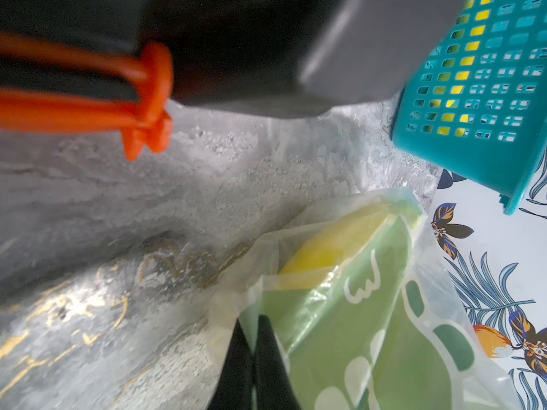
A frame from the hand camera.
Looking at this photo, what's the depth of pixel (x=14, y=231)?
Looks like 2.5 in.
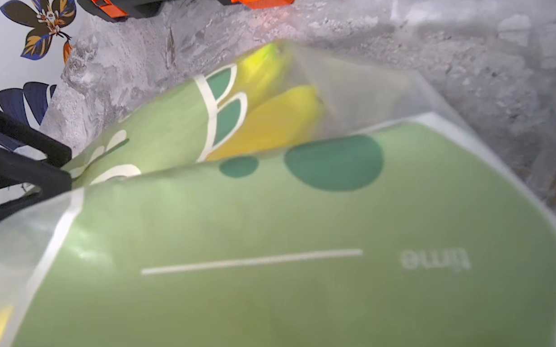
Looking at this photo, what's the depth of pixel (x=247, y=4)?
Looks like 10.0 in.
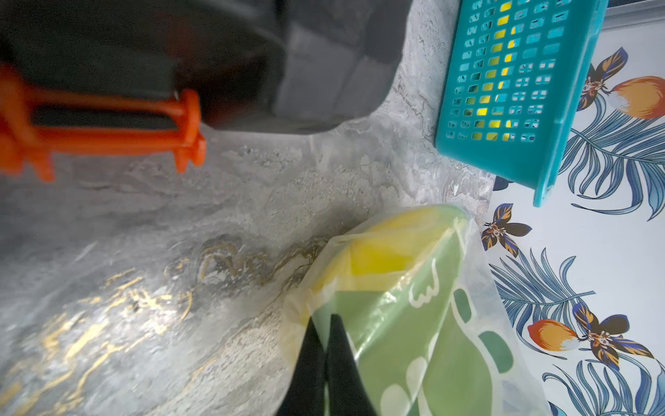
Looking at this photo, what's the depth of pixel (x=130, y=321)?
Looks like 3.9 in.
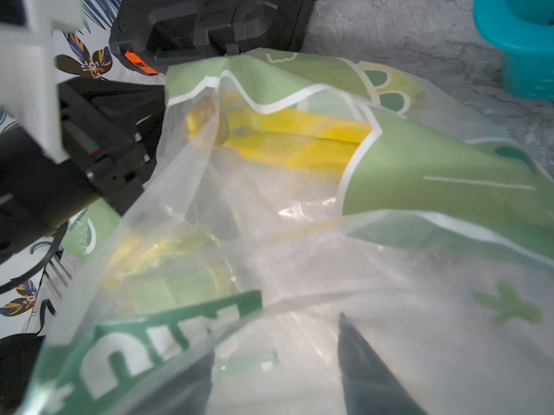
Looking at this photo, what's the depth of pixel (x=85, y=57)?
Looks like 21.4 in.
